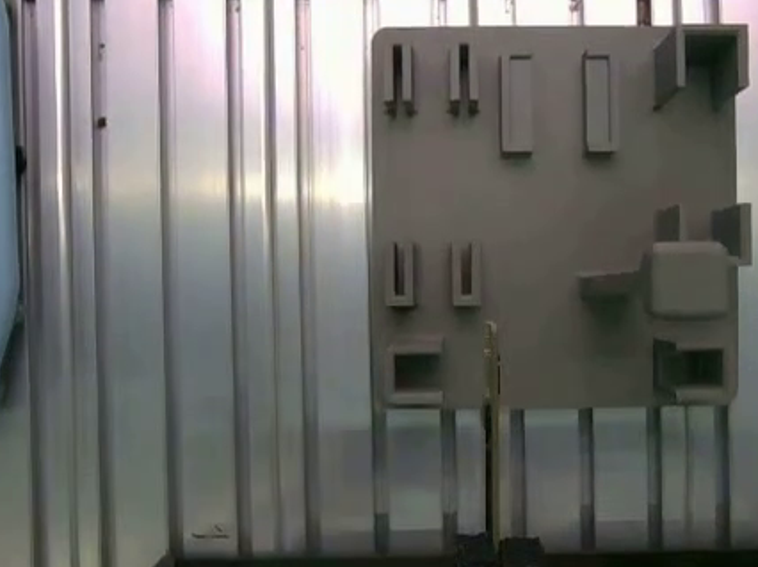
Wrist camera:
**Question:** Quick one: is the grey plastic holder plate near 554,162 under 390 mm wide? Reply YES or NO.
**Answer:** YES

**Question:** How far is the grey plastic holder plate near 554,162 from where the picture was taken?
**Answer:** 401 mm

